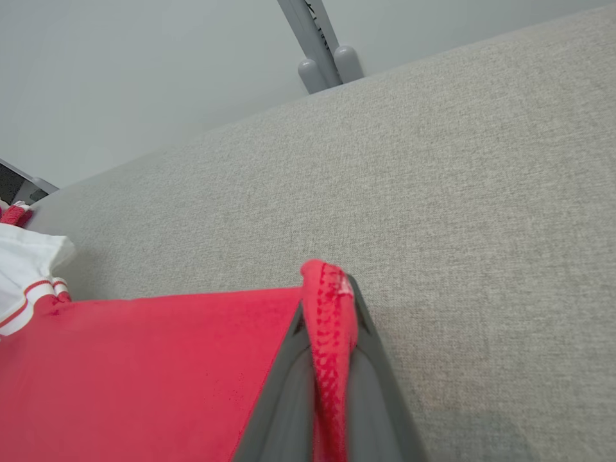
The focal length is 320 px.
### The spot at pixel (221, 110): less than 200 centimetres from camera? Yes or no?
Yes.

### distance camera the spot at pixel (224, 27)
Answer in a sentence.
The depth is 55.7 centimetres.

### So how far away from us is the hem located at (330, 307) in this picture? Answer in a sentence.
The camera is 7.4 centimetres from the hem located at (330, 307).

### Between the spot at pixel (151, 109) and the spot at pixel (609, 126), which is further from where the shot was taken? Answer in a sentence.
The spot at pixel (151, 109) is more distant.

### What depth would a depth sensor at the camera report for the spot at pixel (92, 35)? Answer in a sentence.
That's 60.0 centimetres.

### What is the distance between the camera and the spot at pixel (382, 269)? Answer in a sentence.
It's 16.0 centimetres away.

